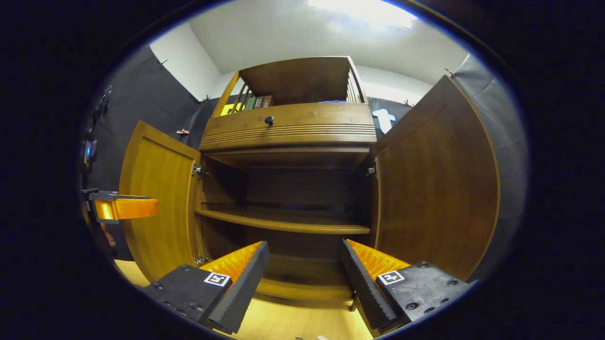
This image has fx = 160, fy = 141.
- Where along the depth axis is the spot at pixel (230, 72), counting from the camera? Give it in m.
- 1.582 meters.
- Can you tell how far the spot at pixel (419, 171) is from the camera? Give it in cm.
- 16.9 centimeters.
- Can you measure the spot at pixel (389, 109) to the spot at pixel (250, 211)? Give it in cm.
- 128.3 centimeters.
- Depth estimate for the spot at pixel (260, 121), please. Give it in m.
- 0.416 meters.
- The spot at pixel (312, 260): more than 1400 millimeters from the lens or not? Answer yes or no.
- No.
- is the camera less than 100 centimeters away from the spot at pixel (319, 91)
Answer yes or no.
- Yes.
